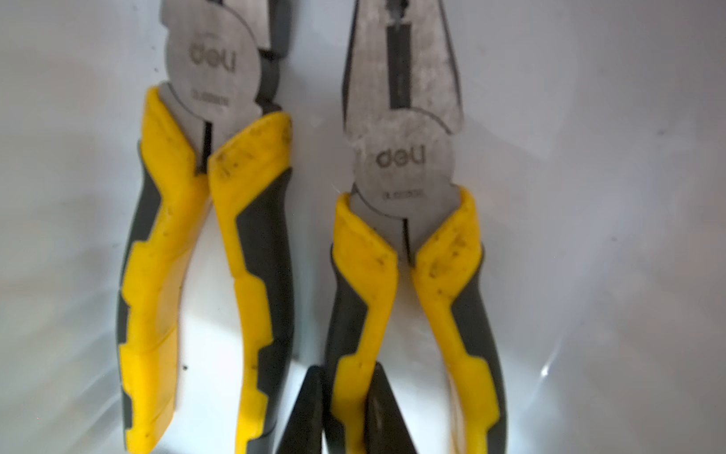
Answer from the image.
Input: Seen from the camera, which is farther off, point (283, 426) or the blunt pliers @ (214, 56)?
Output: Point (283, 426).
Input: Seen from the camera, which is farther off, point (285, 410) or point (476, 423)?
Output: Point (285, 410).
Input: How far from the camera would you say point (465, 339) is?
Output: 3 in.
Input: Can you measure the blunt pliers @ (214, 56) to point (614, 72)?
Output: 3 in.
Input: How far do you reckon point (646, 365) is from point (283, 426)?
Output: 4 in.
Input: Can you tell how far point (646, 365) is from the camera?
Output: 3 in.
